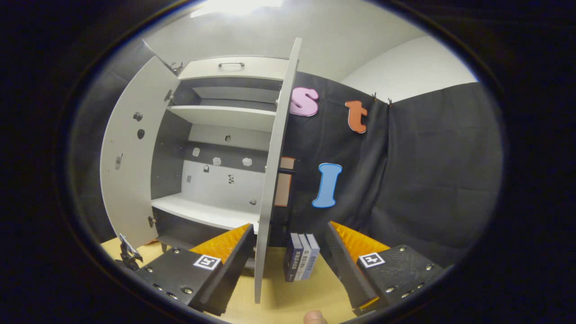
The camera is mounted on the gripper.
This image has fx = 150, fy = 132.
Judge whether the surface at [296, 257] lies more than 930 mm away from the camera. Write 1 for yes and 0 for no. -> 0
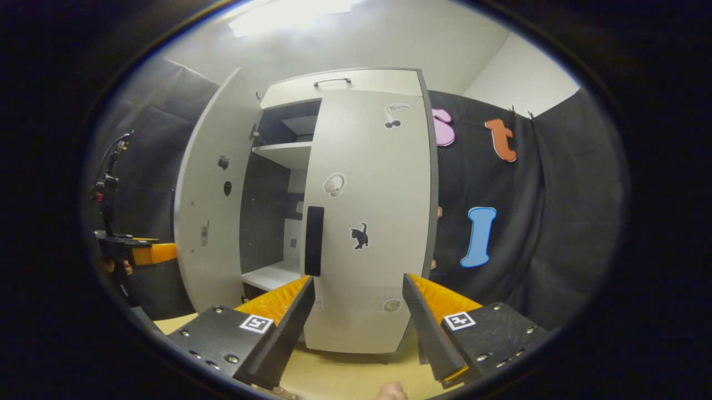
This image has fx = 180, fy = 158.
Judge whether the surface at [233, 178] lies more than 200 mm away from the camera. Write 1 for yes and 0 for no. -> 1
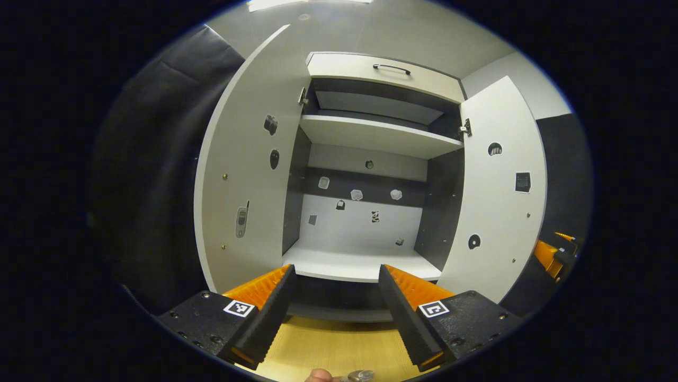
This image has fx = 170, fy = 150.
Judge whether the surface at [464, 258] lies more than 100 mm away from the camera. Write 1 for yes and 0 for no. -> 1
